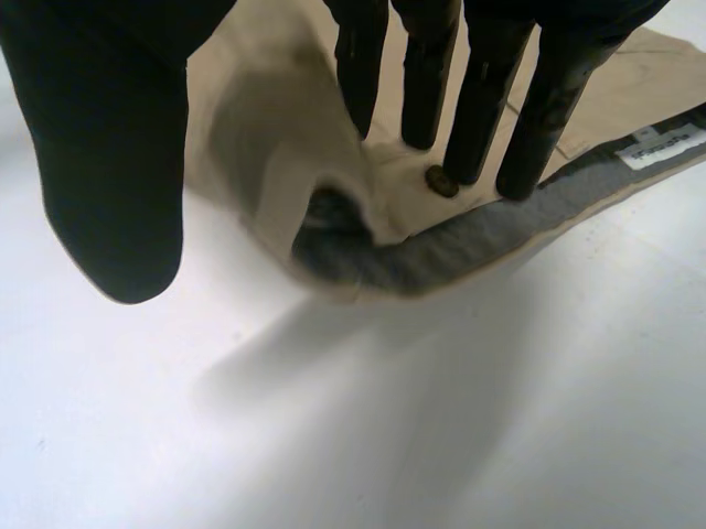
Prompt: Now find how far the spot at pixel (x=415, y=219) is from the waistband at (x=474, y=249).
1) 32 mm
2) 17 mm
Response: 1) 32 mm

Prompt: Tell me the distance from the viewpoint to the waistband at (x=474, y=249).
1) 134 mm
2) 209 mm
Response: 2) 209 mm

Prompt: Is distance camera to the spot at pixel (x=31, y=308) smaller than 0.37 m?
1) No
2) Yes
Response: 2) Yes

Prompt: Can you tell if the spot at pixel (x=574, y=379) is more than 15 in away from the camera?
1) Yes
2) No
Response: 2) No

